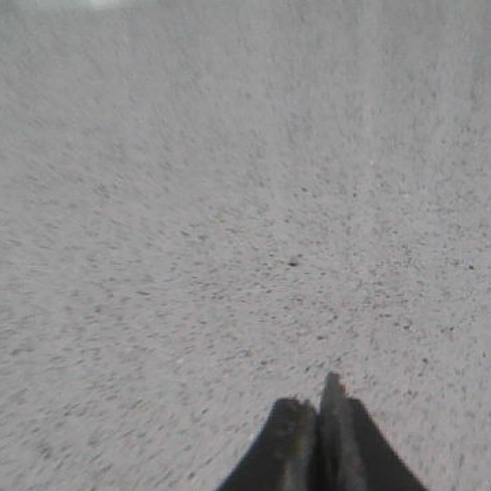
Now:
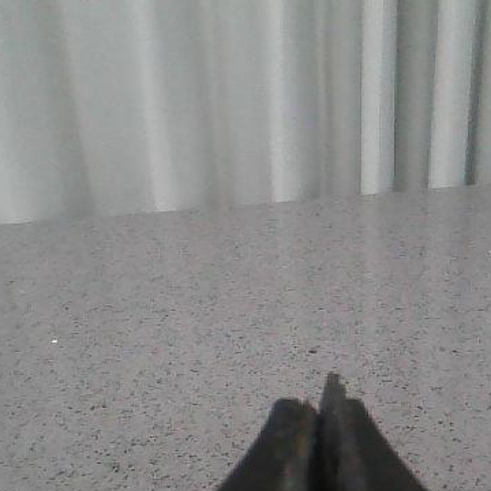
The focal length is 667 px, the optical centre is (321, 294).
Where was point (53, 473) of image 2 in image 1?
out of view
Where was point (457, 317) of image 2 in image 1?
[476, 207]
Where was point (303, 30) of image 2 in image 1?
out of view
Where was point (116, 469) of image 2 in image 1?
[47, 454]
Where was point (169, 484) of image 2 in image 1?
[113, 480]
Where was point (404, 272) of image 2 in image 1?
[411, 127]
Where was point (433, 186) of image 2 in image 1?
out of view
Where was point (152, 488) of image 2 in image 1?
[91, 487]
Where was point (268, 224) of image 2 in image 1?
[238, 38]
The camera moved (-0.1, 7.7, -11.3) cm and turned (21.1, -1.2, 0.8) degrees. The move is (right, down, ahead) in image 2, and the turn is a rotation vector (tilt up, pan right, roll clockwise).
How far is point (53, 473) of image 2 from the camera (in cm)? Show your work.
Same point in image 1: out of view, so can't triangulate
Depth ≈ 35.9 cm
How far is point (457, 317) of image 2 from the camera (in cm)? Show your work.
Same point in image 1: (476, 207)
Lens distortion: small
With the camera's turn undone = (476, 207) rotated by (-21.1, 1.2, -0.8) degrees = (495, 454)
Parallax in y = 454 - 317 = 137 px
Pixels from centre = 454 - 294 = 160 px
Depth = (focal length * move down - pixels from centre * move ahead) / parallax = (667 * 7.7 - 160 * (-11.3)) / 137 = (5135.9 - (-1808)) / 137 = 6943.9 / 137 = 50.7 cm
